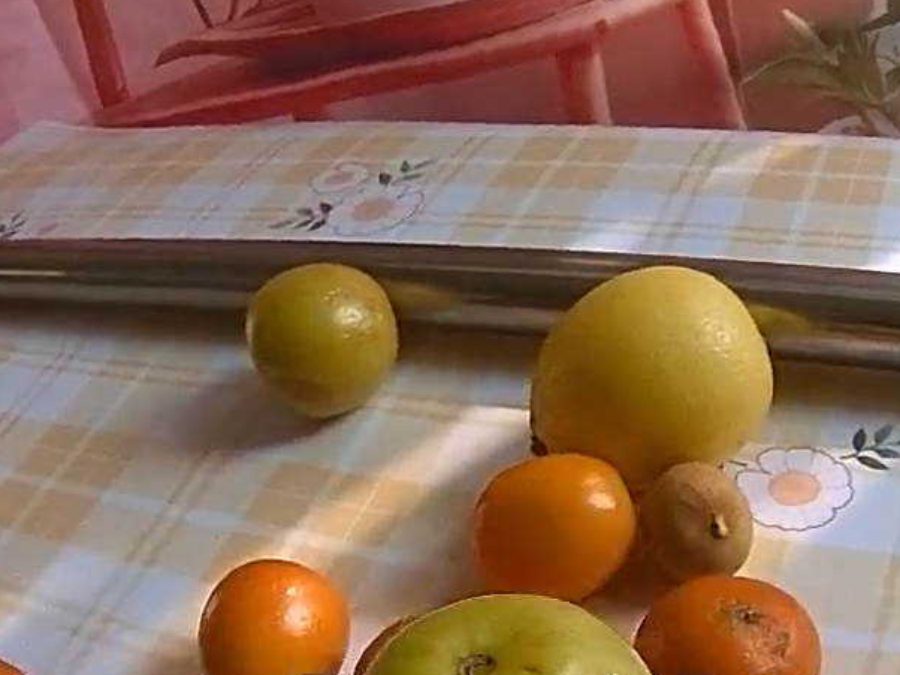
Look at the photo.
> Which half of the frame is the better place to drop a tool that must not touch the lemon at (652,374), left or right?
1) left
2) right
1)
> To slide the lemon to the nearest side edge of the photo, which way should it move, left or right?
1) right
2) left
1)
